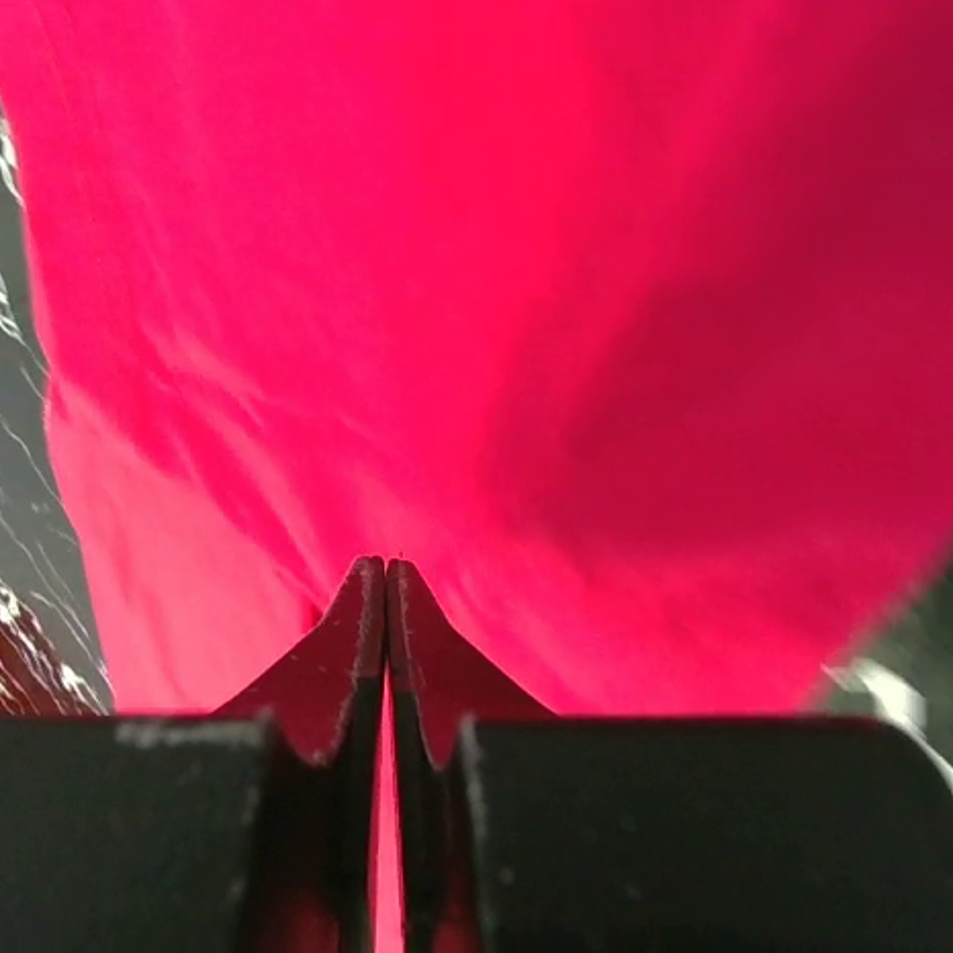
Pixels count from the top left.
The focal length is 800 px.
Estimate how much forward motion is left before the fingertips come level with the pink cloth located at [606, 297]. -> roughly 0.026 m
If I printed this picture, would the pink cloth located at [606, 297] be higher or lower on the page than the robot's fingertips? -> higher
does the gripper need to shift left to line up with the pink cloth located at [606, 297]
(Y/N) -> N
